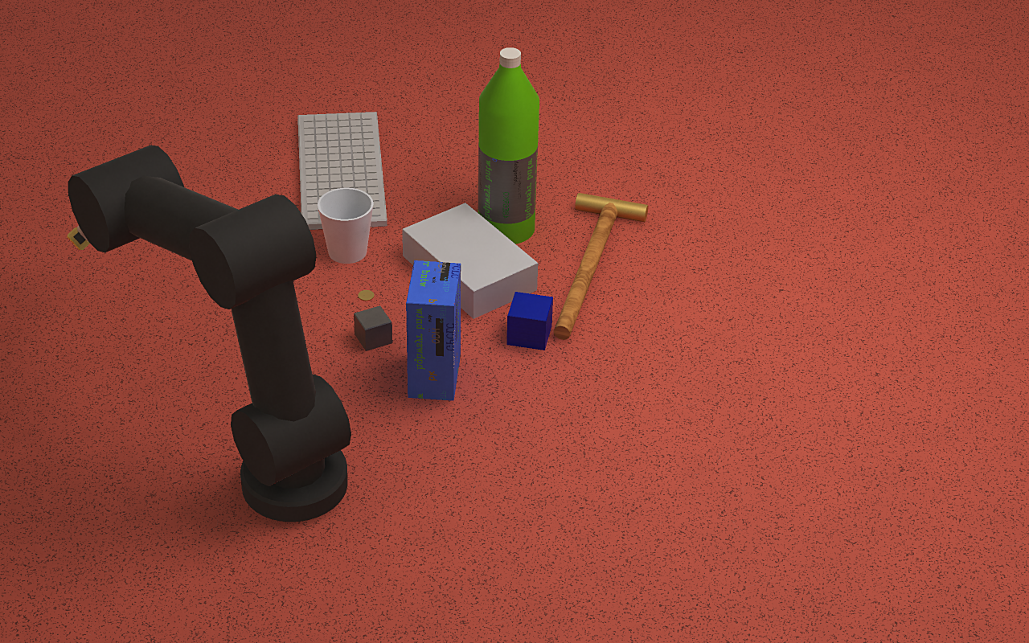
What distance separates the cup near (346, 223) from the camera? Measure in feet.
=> About 9.0 ft.
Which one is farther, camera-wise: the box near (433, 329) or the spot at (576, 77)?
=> The spot at (576, 77).
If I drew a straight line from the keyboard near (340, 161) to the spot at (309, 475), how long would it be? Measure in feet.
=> About 2.5 ft.
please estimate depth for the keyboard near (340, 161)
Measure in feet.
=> About 9.8 ft.
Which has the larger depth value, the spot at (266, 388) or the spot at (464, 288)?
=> The spot at (464, 288).
